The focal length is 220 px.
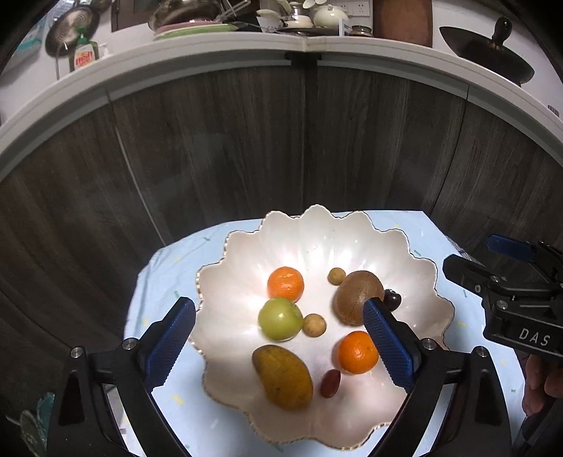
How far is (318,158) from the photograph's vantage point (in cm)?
56.4

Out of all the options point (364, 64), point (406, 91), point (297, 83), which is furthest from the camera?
point (297, 83)

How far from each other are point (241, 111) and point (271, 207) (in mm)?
298

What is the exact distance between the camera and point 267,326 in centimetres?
20.4

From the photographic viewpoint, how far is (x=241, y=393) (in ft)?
0.515

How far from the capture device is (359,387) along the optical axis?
0.180 m

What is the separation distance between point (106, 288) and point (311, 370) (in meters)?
0.425

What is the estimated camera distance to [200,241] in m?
0.346

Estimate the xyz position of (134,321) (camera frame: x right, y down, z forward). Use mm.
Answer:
(-198, 114, 233)

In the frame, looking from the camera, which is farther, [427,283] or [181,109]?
[181,109]

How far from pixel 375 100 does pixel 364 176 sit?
19.1 centimetres

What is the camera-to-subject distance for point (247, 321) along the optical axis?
0.240 m

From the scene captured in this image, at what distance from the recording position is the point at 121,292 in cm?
37.5

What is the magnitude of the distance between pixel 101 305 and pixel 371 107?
28.80 inches

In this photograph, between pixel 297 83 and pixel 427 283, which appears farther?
pixel 297 83

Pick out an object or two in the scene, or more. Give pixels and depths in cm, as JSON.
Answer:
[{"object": "dark plum", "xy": [391, 299], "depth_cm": 22.9}, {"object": "small red date-like fruit", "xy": [330, 384], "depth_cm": 17.6}, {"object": "orange mandarin", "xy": [357, 352], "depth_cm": 17.7}, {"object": "small tan longan", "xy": [314, 324], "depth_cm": 21.7}, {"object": "scalloped white bowl", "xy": [352, 232], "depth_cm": 28.7}, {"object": "brown kiwi", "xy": [357, 295], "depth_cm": 21.4}]

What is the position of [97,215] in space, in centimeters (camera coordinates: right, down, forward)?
(-31.2, -4.0, 27.5)

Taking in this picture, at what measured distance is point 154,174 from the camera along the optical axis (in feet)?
1.072
